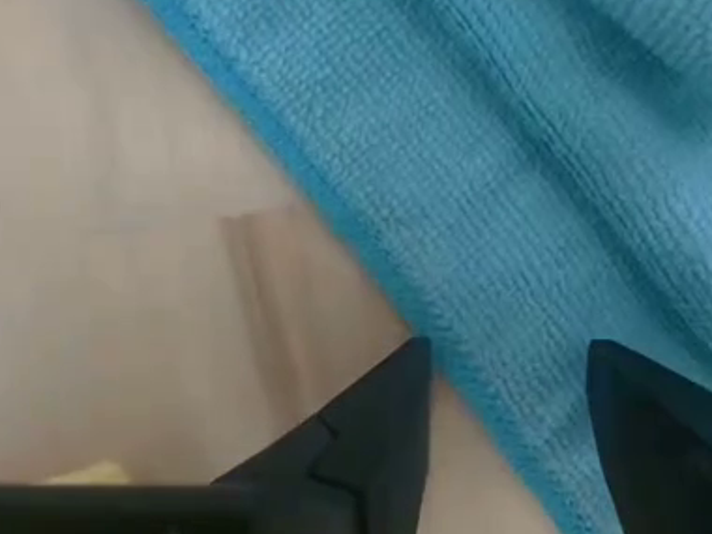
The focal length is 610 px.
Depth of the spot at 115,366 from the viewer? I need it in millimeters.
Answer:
110 millimeters, roughly.
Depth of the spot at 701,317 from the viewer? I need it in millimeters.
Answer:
95 millimeters, roughly.
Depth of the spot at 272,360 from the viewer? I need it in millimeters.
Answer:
110 millimeters, roughly.
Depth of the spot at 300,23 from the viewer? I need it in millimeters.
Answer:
104 millimeters, roughly.
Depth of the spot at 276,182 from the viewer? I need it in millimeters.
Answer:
108 millimeters, roughly.
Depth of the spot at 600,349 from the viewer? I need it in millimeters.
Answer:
95 millimeters, roughly.
